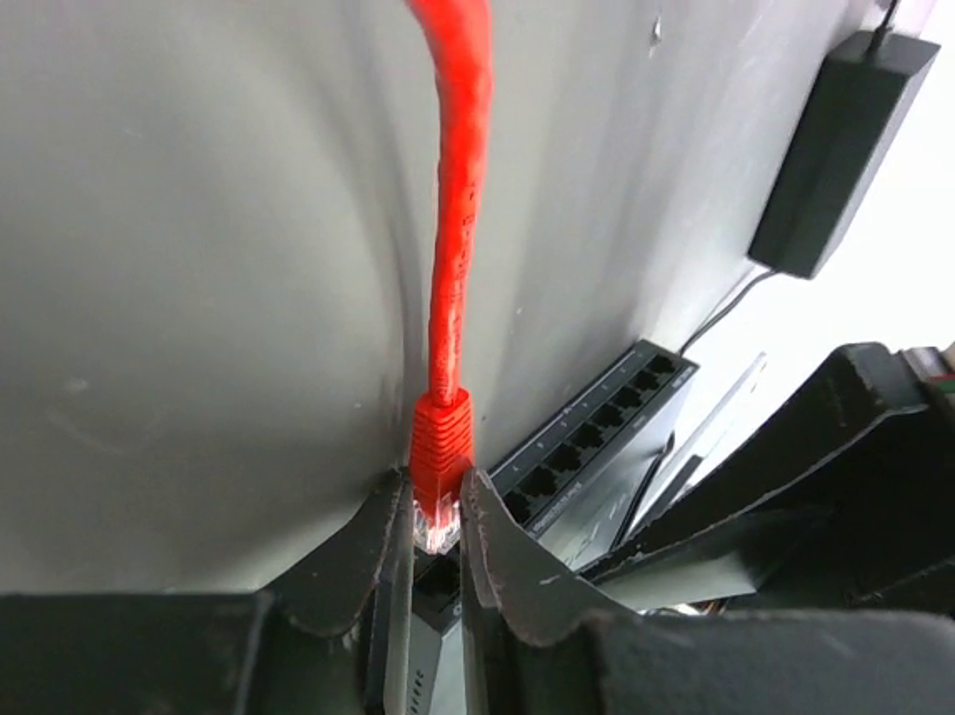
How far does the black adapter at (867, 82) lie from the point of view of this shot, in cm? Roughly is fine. 28cm
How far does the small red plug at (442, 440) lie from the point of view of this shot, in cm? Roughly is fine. 13cm
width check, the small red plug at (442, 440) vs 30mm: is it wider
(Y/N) N
